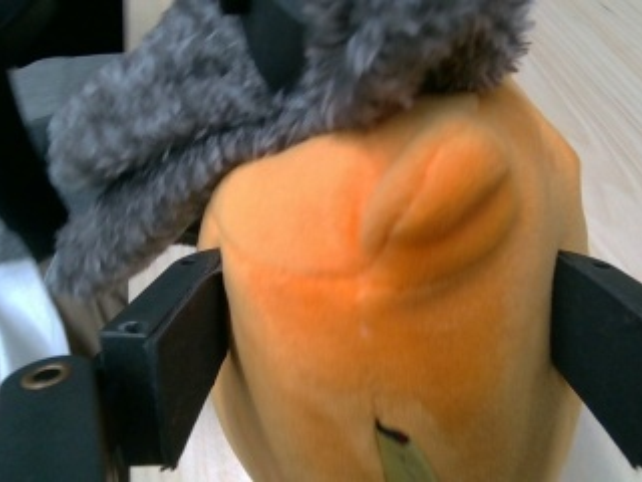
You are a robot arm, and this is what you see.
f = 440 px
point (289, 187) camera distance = 76 mm
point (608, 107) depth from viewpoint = 251 mm
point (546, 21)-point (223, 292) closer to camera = point (223, 292)
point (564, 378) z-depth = 86 mm
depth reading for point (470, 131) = 69 mm
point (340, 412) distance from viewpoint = 75 mm
